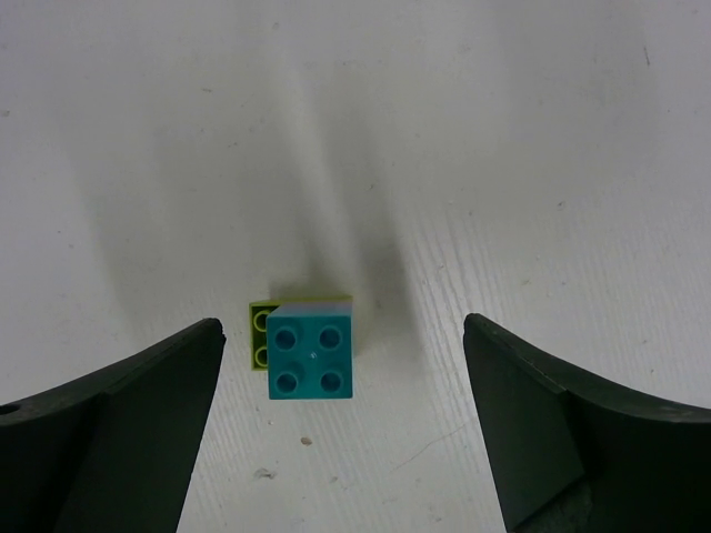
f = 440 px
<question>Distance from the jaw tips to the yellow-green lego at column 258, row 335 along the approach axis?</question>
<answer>0.026 m</answer>
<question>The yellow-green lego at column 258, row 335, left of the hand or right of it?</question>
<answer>left</answer>
